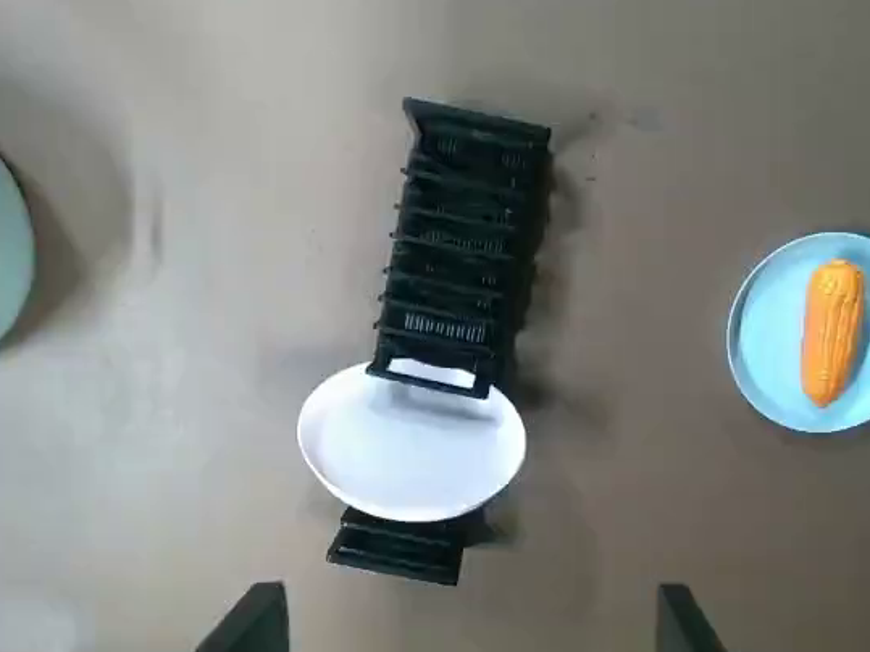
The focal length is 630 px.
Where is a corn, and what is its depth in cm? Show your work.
Location: (832, 331)
Edges: (826, 406), (838, 260)
Size in pixels = √((838 − 826)² + (406 − 260)²) = 146 px
Actual size ≈ 13.2 cm
Distance from the camera = focal length × actual size / size in pixels = 630 × 13.2 / 146 = 57.0 cm
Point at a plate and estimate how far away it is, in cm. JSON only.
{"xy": [767, 344], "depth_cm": 58.9}
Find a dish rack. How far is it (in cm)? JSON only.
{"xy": [460, 255], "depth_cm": 54.7}
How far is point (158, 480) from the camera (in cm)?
62.5
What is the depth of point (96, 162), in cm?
57.4
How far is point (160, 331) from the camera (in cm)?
60.0
